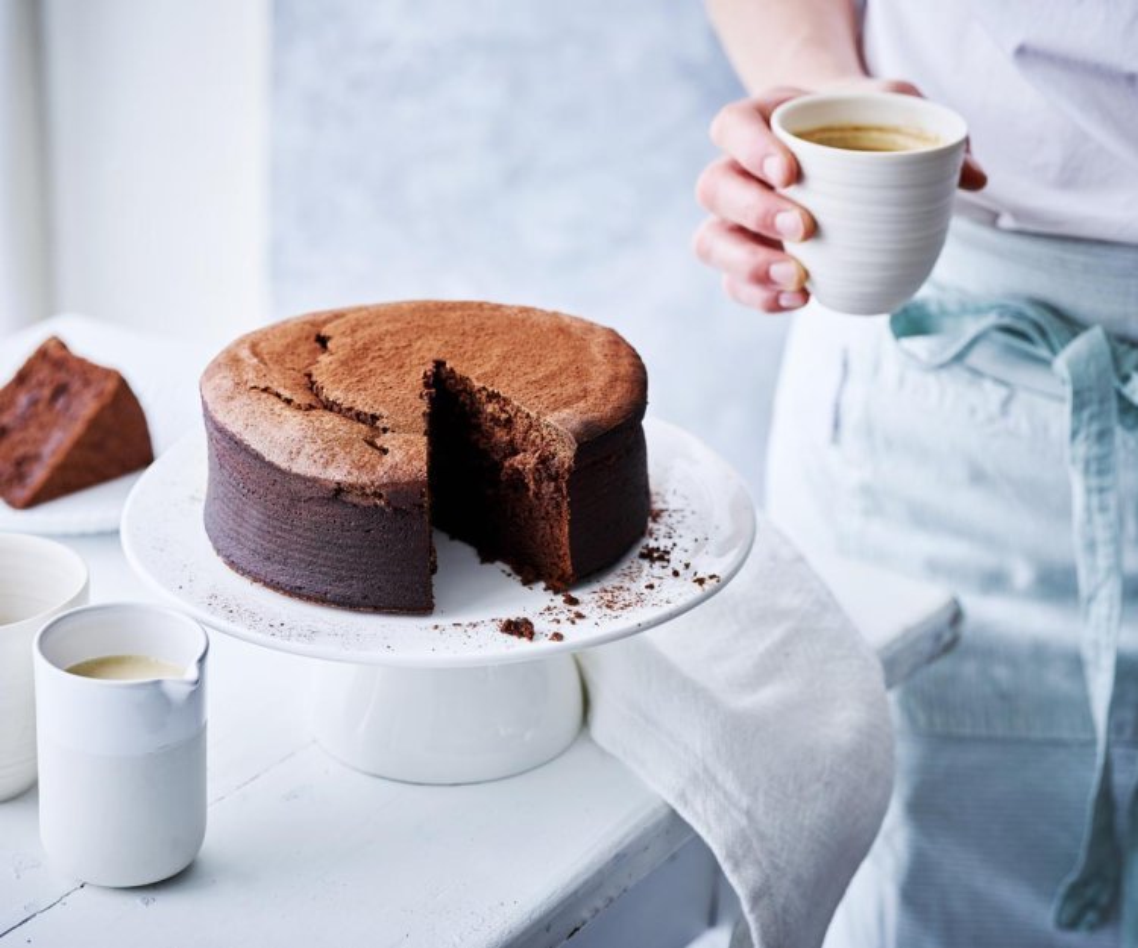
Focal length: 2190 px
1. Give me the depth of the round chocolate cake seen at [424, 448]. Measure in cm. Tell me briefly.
Looks like 96.7 centimetres.
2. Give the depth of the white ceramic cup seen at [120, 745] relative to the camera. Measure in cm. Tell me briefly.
Depth: 85.8 centimetres.
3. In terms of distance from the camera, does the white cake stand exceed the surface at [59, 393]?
no
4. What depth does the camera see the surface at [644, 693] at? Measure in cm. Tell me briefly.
99.5 centimetres from the camera.
